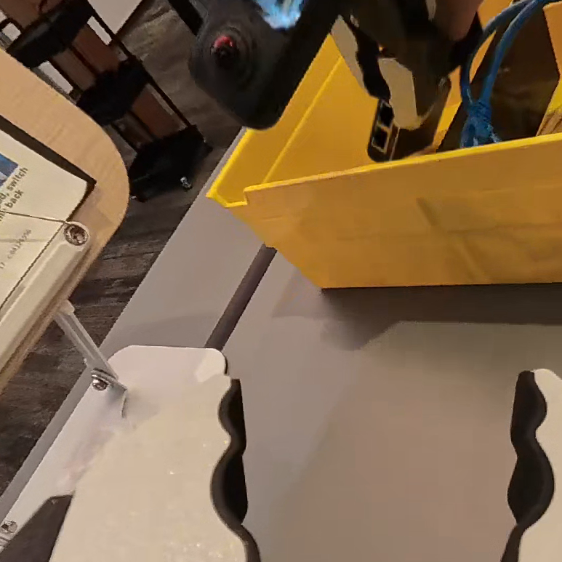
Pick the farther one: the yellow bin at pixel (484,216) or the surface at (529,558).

the yellow bin at pixel (484,216)

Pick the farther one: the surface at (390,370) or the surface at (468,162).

the surface at (390,370)

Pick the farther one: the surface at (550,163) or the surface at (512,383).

the surface at (512,383)

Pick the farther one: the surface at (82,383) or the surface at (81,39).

the surface at (81,39)

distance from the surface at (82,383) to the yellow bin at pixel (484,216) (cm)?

approx. 41.4 centimeters

